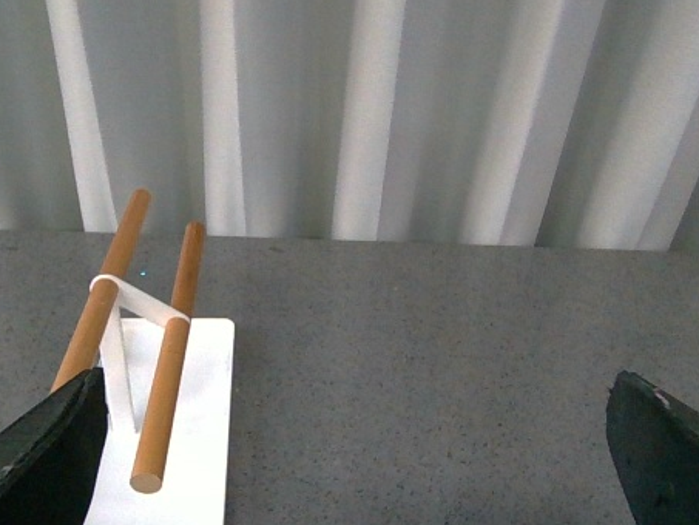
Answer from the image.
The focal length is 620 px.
[request] So which is further, the surface at column 270, row 514 or the surface at column 630, row 436?
[reply] the surface at column 270, row 514
[request] So which is further, the surface at column 383, row 484 or the surface at column 329, row 141?
[reply] the surface at column 329, row 141
[request] So which is further, the surface at column 88, row 28 or the surface at column 559, row 477?
[reply] the surface at column 88, row 28
[request] what depth is the surface at column 482, row 479 at
A rough figure will do. Don't use digits.
[reply] seventeen inches
[request] Estimate how far the surface at column 88, row 28 lies from the surface at column 559, row 477 in the physical scene. A rough figure will do. Don't use digits.
[reply] twenty-one inches
